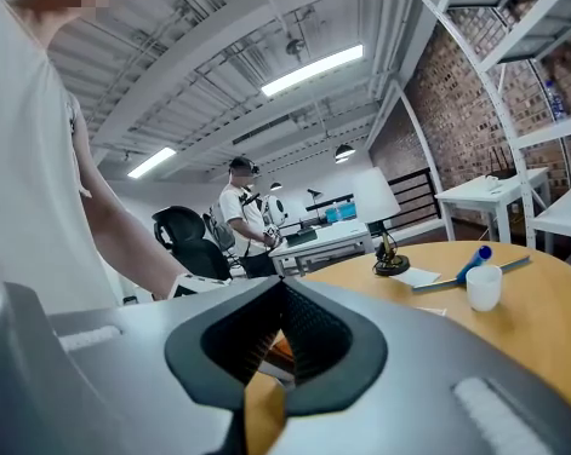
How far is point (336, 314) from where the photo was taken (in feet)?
0.245

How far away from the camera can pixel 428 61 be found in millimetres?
1223

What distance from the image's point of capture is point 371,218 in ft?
1.974

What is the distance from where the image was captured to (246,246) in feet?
5.054

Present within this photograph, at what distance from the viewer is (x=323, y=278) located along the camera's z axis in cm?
81.2

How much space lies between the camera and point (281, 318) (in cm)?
11.1

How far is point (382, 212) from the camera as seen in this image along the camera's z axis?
1.893ft

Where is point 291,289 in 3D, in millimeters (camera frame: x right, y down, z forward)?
(3, 35, 102)

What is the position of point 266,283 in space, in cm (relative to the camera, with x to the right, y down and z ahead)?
(-1.1, 3.2, 10.3)

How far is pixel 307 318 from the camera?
91 mm

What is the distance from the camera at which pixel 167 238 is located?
0.725 metres
